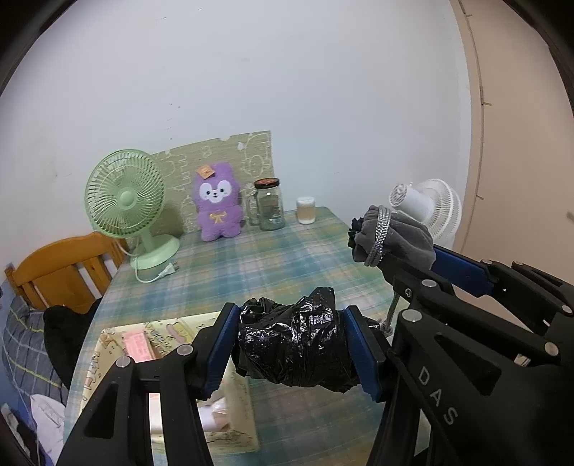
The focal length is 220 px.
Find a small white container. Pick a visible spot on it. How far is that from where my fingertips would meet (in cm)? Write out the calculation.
Where the fingertips would meet: pixel (289, 308), depth ≈ 13.1 cm
Small white container: pixel (306, 210), depth ≈ 63.7 cm
Ahead = object depth - fingertip depth = 63.7 - 13.1 = 50.6 cm
Right of the fingertips ≈ 4.9 cm
Down from the fingertips ≈ -15.2 cm
Distance = √(ahead² + right² + down²) = √(50.6² + 4.9² + (-15.2)²) = 53.1 cm
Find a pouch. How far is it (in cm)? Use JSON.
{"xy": [391, 238], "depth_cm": 11.9}
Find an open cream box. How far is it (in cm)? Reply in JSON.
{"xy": [118, 344], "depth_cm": 22.7}
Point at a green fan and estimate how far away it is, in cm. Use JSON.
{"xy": [126, 204], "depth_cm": 38.9}
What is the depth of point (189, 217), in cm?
66.5
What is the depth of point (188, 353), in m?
0.070
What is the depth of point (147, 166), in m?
0.407
